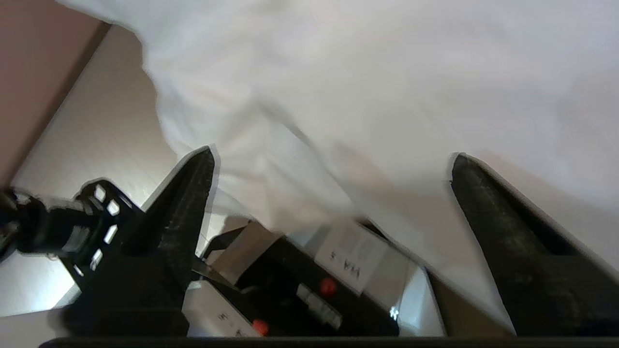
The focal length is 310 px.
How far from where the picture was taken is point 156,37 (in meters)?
0.262

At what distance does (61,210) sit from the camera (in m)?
0.459

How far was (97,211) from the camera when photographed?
1.627 feet

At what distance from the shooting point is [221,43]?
225 millimetres

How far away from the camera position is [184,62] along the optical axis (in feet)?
0.796

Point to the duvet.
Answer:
(387, 72)

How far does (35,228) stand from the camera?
0.433m

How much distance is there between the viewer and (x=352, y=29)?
6.48 inches

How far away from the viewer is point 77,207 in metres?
0.484
